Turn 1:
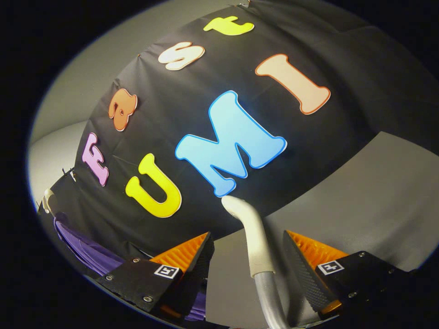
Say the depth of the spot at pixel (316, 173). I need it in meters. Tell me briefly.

Somewhere near 0.451 meters.

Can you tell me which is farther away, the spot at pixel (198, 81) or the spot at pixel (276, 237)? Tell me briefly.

The spot at pixel (198, 81) is further.

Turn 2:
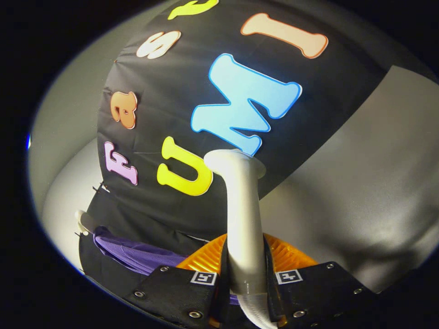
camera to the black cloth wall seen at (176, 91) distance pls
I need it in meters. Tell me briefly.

0.491 meters or so.

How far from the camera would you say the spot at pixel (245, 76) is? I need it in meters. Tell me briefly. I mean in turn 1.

I'd say 0.440 meters.

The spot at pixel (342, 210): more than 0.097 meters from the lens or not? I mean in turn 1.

yes

